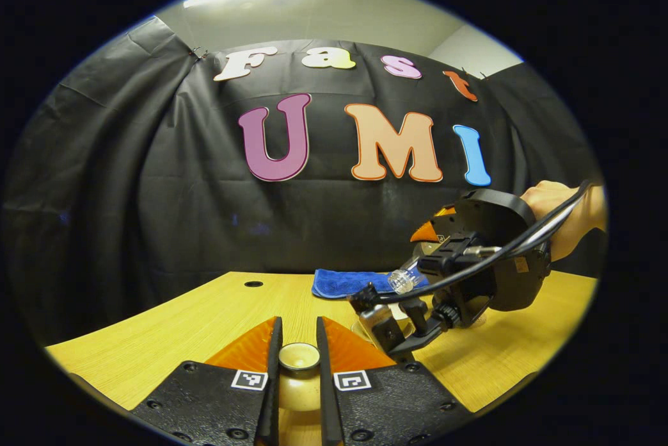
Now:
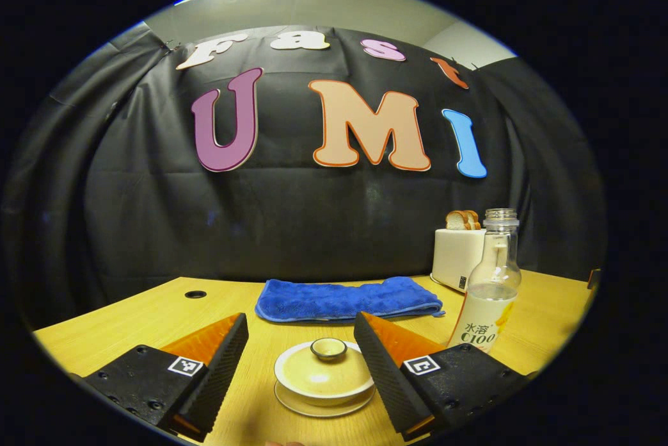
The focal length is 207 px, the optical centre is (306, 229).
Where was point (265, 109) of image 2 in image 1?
[310, 129]
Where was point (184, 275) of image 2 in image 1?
[234, 269]
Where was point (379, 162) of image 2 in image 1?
[402, 176]
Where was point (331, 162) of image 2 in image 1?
[365, 176]
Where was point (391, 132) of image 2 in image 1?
[411, 150]
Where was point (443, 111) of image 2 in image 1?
[454, 127]
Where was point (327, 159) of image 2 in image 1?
[362, 174]
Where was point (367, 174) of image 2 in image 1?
[392, 185]
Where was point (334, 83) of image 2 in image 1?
[365, 107]
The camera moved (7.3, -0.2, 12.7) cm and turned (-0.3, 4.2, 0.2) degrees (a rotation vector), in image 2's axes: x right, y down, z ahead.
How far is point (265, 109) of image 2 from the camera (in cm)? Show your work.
In image 1: (310, 129)
Lens distortion: too large to triangulate
Estimated depth: about 46.4 cm
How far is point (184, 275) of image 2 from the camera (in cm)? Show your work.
In image 1: (234, 269)
Lens distortion: too large to triangulate
Estimated depth: about 54.4 cm
